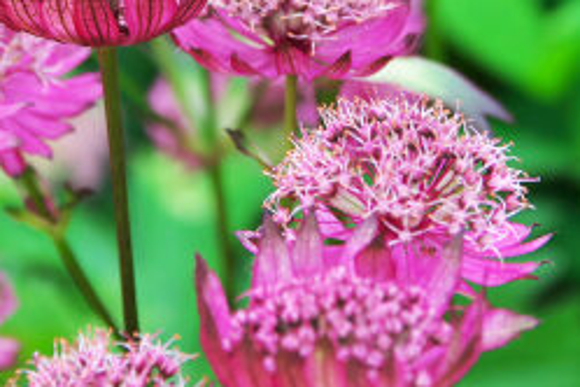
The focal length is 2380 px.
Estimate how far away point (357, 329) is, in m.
0.205
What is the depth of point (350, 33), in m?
0.243
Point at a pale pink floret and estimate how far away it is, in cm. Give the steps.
Pixel: (348, 327)
Edge pixels: (201, 329), (534, 322)
Size in pixels = √((534 − 201)² + (329 − 322)²) = 333 px
True size ≈ 2.9 cm
Depth = focal length × true size ÷ size in pixels = 2380 × 2.9 ÷ 333 = 20.7 cm
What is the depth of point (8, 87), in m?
0.254
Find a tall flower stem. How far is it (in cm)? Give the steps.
Pixel: (119, 187)
Edge pixels: (108, 47), (133, 336)
Size in pixels = √((133 − 108)² + (336 − 47)²) = 290 px
True size ≈ 2.9 cm
Depth = focal length × true size ÷ size in pixels = 2380 × 2.9 ÷ 290 = 23.8 cm
